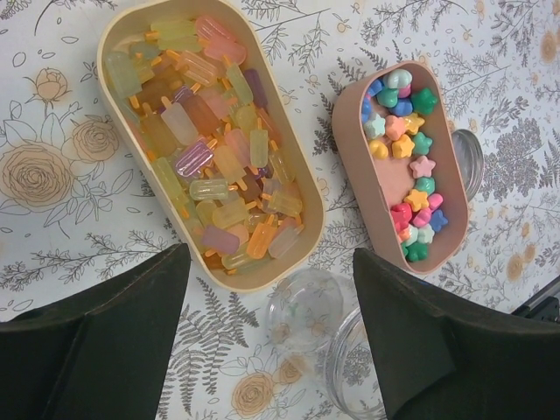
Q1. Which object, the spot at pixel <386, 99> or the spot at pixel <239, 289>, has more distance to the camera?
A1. the spot at pixel <386, 99>

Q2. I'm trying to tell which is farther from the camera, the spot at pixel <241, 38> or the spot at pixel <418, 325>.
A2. Farther: the spot at pixel <241, 38>

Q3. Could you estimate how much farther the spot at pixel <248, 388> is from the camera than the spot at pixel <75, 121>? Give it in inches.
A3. Roughly 3.1 in.

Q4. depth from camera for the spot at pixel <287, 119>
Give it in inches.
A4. About 9.3 in.

